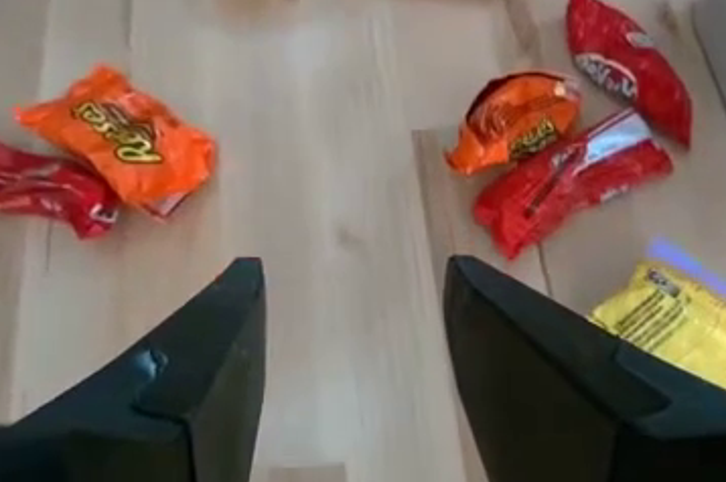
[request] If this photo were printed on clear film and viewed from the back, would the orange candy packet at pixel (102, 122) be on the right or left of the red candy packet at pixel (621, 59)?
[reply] right
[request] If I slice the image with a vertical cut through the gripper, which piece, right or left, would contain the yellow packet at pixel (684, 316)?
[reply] right
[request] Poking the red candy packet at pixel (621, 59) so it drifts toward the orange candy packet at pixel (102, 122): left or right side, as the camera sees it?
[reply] right
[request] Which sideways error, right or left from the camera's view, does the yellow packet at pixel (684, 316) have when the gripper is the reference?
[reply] right
